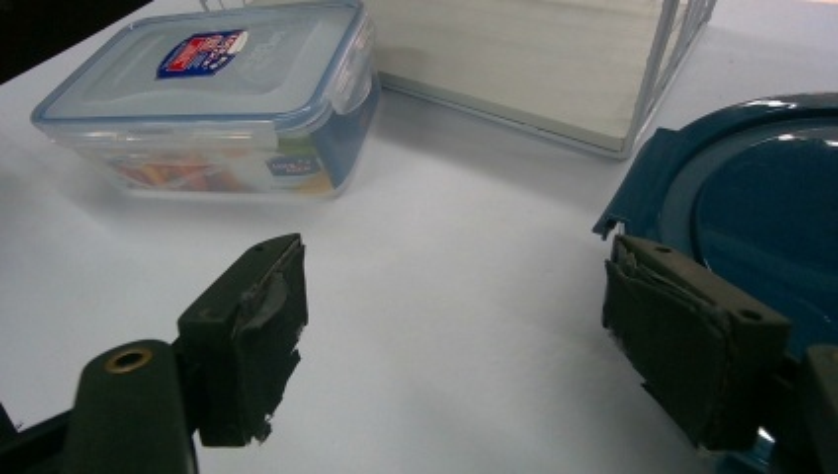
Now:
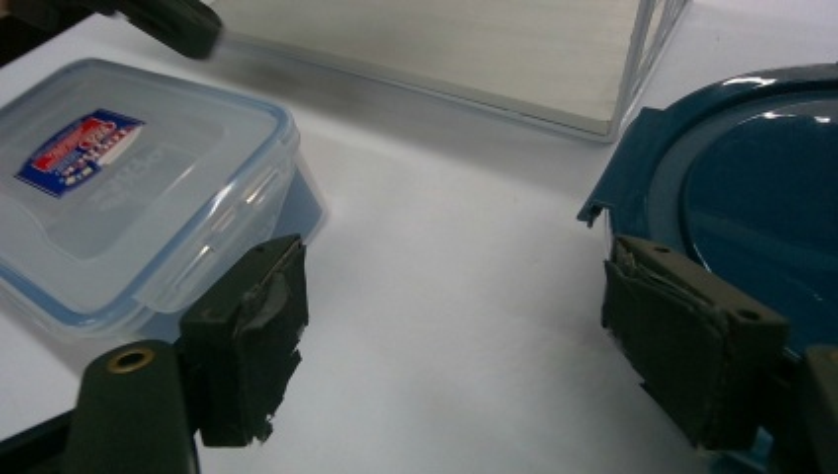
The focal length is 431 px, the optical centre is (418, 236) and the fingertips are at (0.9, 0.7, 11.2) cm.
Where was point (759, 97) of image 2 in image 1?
[772, 121]
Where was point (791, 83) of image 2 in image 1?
[805, 109]
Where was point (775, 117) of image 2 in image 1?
[786, 141]
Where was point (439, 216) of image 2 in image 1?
[455, 224]
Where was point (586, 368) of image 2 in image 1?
[596, 375]
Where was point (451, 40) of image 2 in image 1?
[471, 54]
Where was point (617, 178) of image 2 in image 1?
[632, 194]
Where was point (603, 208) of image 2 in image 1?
[618, 222]
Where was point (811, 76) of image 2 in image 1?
[825, 102]
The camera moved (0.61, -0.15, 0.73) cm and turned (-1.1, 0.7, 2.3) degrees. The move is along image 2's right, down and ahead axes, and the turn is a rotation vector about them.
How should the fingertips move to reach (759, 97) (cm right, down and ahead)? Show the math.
Same point in image 1: (772, 121)
Lens distortion: small
Corrected for the turn = (772, 121) rotated by (1.1, -0.7, -2.3) degrees = (760, 99)
Parallax in y = 99 − 97 = 2 px, too small to triangulate
Depth ≈ 15.4 cm
Right of the camera = (x − centre x) × depth ÷ focal length = (759 − 418) × 15.4 ÷ 431 = 12.2 cm
Down from the camera = (y − centre y) × depth ÷ focal length = (97 − 236) × 15.4 ÷ 431 = -5.0 cm
Offset = (right, down, depth) − fingertips = (12.2, -5.0, 15.4) − (0.9, 0.7, 11.2) = (11.3, -5.7, 4.2) cm
Would the fingertips close on that exact spot? no
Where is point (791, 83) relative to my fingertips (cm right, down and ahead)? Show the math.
Same point in image 1: (805, 109)
Lens distortion: small
Corrected for the turn = (805, 109) rotated by (1.1, -0.7, -2.3) degrees = (792, 86)
Parallax in y = 86 − 83 = 3 px, too small to triangulate
Depth ≈ 15.2 cm
Right of the camera = (x − centre x) × depth ÷ focal length = (791 − 418) × 15.2 ÷ 431 = 13.2 cm
Down from the camera = (y − centre y) × depth ÷ focal length = (83 − 236) × 15.2 ÷ 431 = -5.4 cm
Offset = (right, down, depth) − fingertips = (13.2, -5.4, 15.2) − (0.9, 0.7, 11.2) = (12.3, -6.1, 4.0) cm
Would the fingertips close on that exact spot? no
